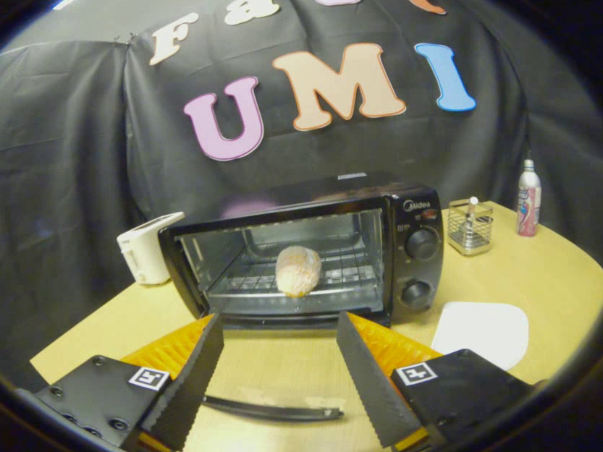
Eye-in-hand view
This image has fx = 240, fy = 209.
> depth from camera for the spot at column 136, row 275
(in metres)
0.495 m
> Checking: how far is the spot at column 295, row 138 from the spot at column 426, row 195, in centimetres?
54.3 cm
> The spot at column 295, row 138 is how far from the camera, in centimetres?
66.3 cm
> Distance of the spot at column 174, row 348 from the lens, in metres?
0.089 m
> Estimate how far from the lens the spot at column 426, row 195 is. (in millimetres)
210 mm
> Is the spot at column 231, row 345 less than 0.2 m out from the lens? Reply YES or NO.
NO
